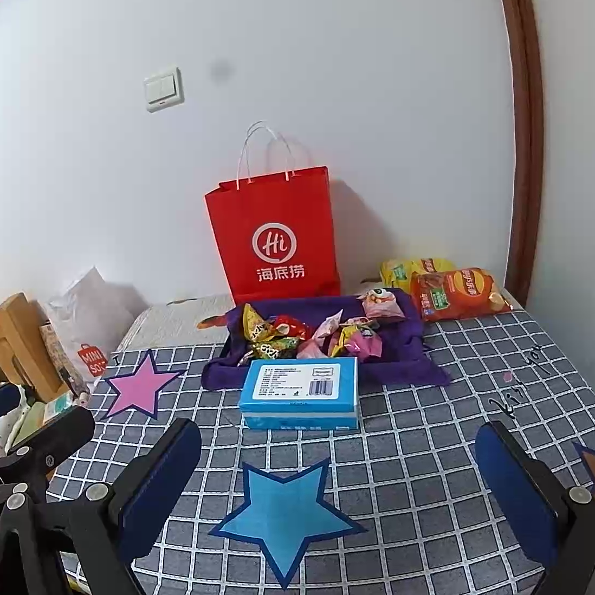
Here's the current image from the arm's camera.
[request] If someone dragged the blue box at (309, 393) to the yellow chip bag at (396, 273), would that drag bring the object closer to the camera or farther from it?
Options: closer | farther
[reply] farther
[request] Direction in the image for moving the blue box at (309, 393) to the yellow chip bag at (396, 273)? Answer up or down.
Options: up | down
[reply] up
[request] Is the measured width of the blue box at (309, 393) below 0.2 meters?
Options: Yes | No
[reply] Yes
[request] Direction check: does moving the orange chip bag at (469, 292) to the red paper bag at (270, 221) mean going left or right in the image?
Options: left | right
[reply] left
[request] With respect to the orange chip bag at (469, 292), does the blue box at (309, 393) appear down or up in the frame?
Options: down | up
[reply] down
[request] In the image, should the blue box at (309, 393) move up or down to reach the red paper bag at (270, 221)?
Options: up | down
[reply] up
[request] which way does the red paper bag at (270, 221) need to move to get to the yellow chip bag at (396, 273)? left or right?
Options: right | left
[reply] right
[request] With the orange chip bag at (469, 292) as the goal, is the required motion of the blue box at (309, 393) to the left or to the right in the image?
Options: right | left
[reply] right
